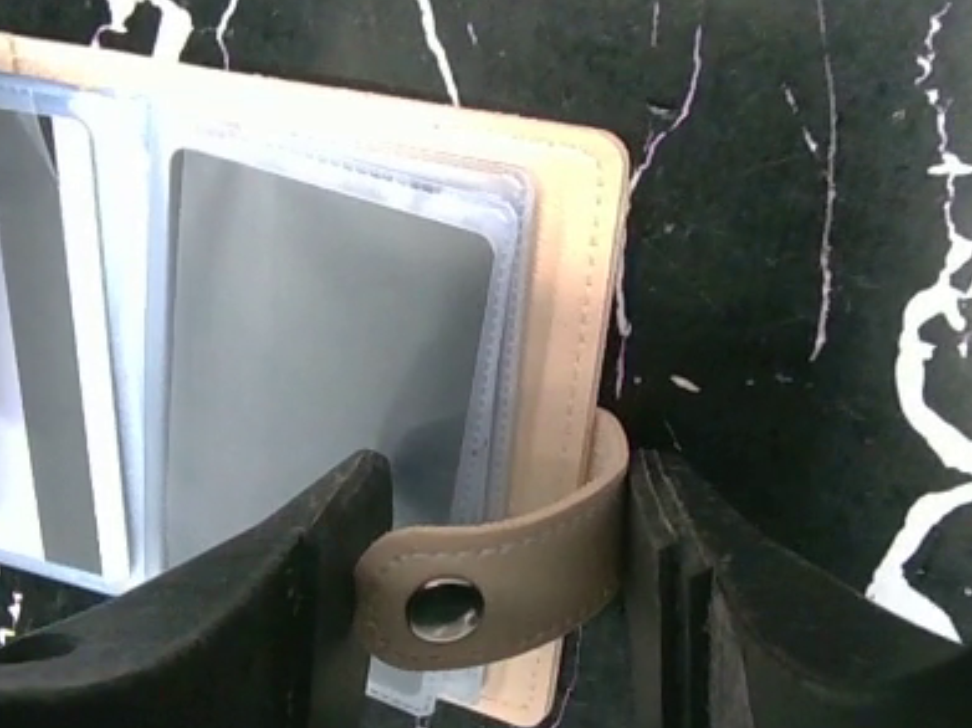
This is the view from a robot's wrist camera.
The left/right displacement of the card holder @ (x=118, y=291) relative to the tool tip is 6 cm left.
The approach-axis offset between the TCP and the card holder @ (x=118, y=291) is 3 cm.
